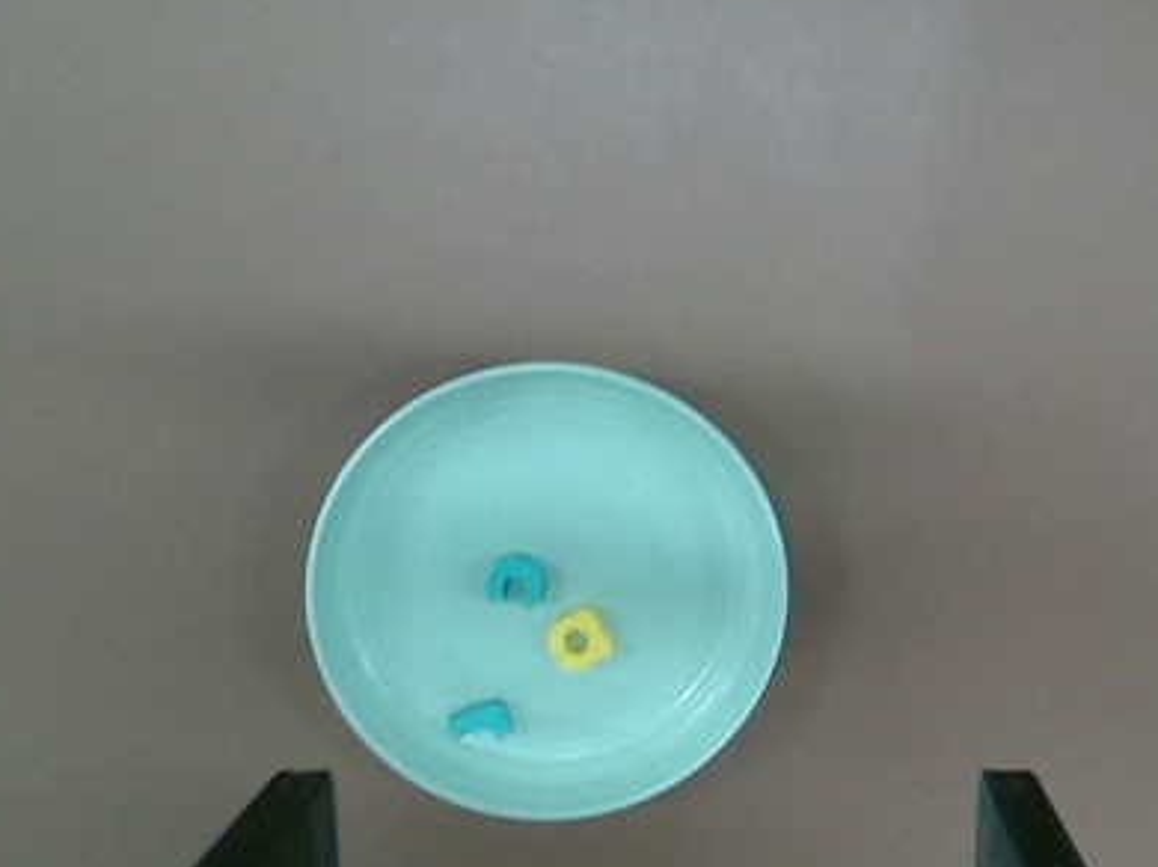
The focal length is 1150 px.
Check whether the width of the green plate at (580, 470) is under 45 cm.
yes

